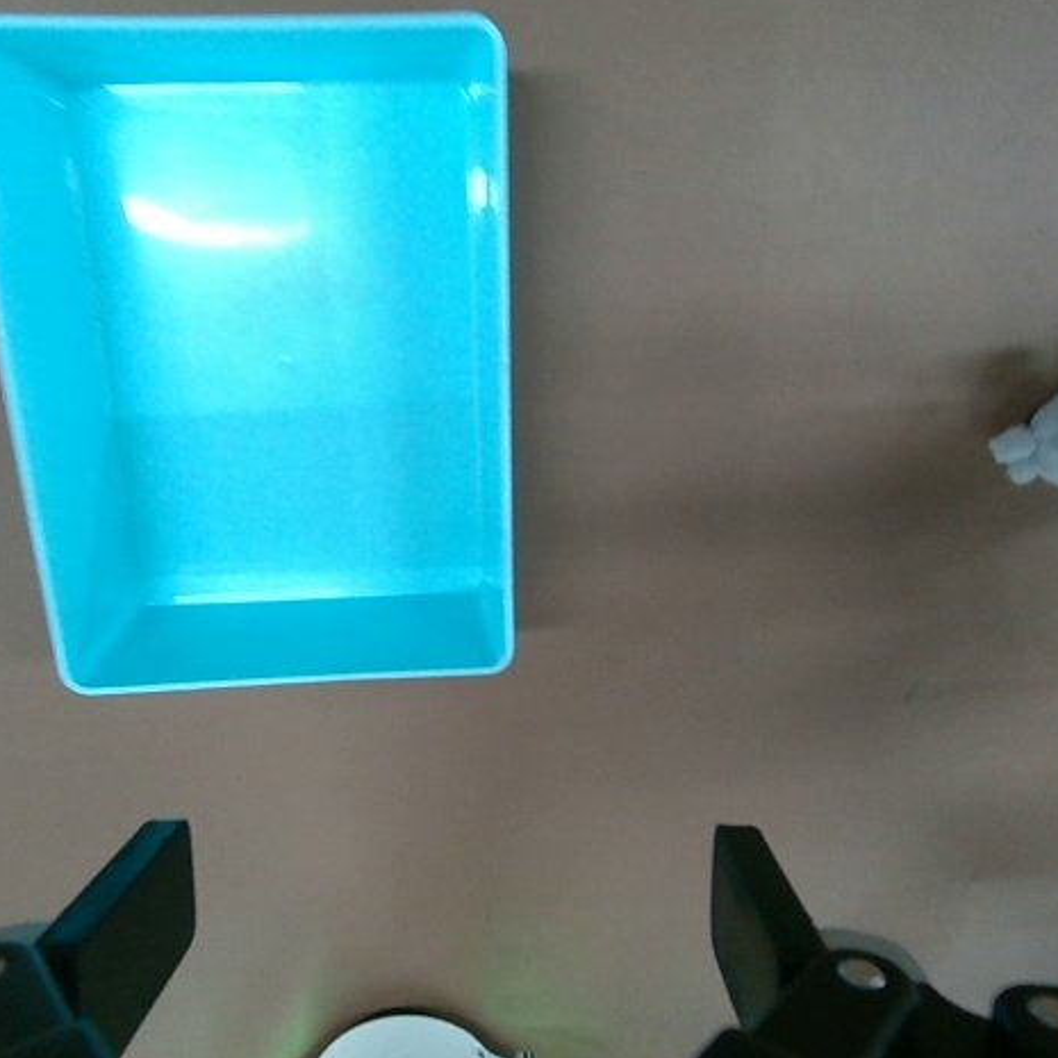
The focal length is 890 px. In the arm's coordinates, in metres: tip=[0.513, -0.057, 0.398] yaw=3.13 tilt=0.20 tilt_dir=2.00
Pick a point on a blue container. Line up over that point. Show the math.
Blue container: at (240, 215)
Spot straight below the gripper: (434, 471)
Offset right in the picture ~ -0.104 m
Offset up in the picture ~ 0.152 m
Picture right, in the arm's axes = (cos(yaw), sin(yaw)) = (cos(3.13), sin(3.13)) = (-1.000, 0.012)
Picture up, in the arm's axes = (-sin(yaw), cos(yaw)) = (-0.012, -1.000)
Move = offset right * picture right + offset up * picture up = -0.104 * (-1.000, 0.012) + 0.152 * (-0.012, -1.000) = (0.102, -0.153) m
New position = tip + move = (0.513, -0.057) + (0.102, -0.153) = (0.615, -0.210) m
Length of the move = sqrt(0.102**2 + (-0.153)**2) = 0.184 m
Lined up before the move (within 0.02 m)? 0.184 >= 0.02, so no
